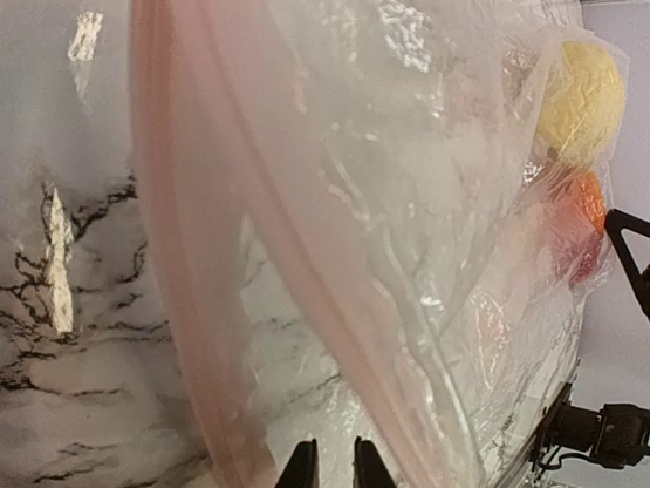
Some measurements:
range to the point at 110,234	2.7 in.
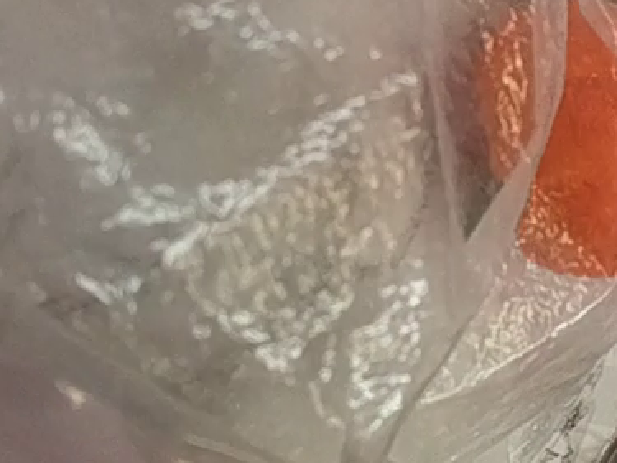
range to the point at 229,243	4.4 in.
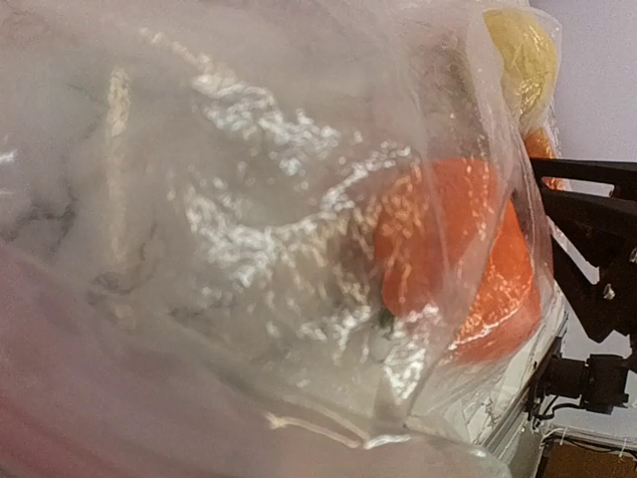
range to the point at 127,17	2.9 in.
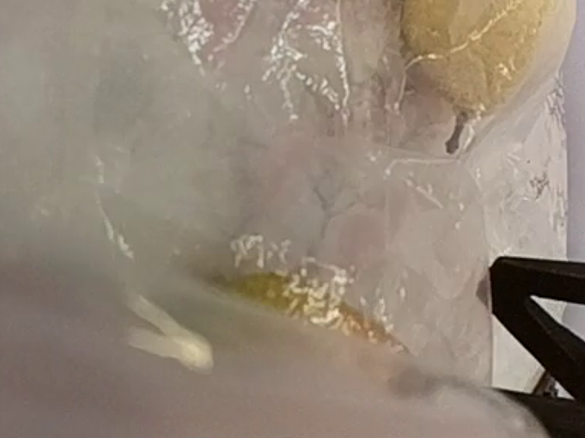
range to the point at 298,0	6.0 in.
